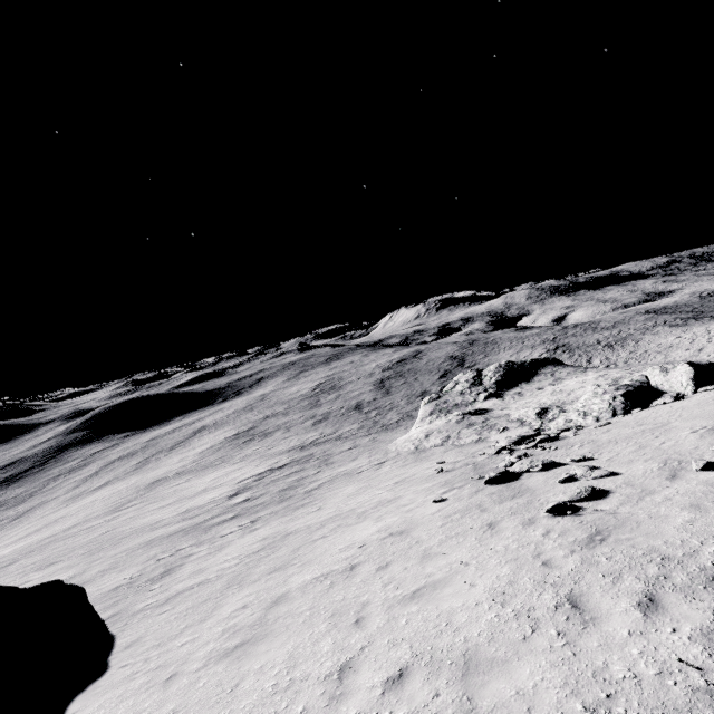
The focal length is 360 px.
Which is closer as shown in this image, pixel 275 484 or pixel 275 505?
pixel 275 505

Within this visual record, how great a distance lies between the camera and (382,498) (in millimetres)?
17250

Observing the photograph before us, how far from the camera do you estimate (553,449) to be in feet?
55.9

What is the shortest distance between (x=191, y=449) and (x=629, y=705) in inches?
2849

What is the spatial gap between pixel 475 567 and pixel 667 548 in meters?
3.69

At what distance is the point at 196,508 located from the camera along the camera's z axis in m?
27.1

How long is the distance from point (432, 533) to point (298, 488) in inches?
637

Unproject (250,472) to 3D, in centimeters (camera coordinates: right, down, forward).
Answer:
(-1095, 1187, 3669)

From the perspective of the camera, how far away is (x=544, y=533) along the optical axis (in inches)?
347

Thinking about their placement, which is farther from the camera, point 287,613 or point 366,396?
point 366,396

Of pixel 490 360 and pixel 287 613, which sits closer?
pixel 287 613

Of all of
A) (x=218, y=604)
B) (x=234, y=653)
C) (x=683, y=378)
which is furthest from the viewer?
(x=683, y=378)

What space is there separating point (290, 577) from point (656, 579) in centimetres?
909

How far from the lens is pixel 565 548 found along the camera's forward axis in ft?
25.9

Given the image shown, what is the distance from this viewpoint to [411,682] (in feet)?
17.8

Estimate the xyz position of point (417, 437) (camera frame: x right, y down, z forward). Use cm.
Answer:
(539, 718, 3167)

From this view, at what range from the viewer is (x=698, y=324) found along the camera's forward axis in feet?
186

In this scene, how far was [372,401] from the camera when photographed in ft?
213

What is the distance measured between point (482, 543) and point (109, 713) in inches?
341

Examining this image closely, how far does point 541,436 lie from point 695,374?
9913 mm

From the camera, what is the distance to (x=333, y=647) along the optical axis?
688cm

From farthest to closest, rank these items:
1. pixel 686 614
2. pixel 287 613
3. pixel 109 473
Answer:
pixel 109 473 → pixel 287 613 → pixel 686 614

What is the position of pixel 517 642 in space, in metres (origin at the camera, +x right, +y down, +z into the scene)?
(2.51, 4.46, 5.59)
